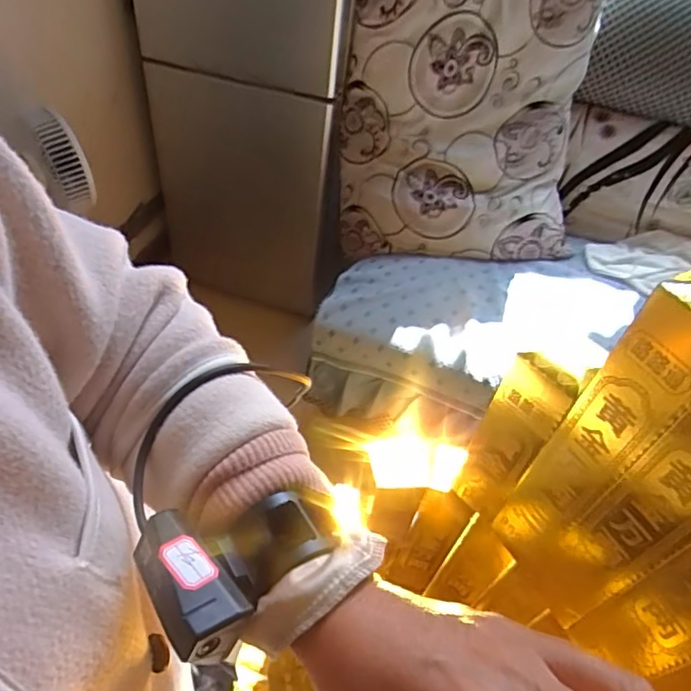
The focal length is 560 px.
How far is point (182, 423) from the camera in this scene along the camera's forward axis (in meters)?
0.28

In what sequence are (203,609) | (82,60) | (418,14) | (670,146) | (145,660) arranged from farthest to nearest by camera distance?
(82,60) → (670,146) → (418,14) → (145,660) → (203,609)

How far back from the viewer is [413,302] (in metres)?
1.38

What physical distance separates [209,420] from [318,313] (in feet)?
3.68

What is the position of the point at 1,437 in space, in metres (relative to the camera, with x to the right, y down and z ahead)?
(-0.122, 0.033, 0.180)

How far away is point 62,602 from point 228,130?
1623 mm

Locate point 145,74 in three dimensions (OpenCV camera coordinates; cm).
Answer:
(-56.3, -72.4, 160.3)

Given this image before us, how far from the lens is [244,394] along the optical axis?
30.4cm

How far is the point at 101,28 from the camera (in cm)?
162.8

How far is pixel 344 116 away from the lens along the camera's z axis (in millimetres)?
1506

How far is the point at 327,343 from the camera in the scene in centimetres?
141.2

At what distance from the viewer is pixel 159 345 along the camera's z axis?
0.30m

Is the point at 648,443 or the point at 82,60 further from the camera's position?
the point at 82,60

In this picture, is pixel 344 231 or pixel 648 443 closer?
pixel 648 443

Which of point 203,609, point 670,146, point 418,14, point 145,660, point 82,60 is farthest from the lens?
point 82,60

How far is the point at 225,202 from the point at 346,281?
59.5cm

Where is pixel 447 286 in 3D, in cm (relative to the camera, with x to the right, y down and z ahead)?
(23.2, -12.4, 143.2)

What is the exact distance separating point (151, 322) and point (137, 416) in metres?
0.06

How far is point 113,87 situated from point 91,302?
68.04 inches

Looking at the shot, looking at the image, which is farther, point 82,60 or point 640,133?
point 82,60

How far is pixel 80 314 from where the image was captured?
0.832 ft

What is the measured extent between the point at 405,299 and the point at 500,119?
1.531 feet

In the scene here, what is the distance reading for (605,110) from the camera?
1.56 meters
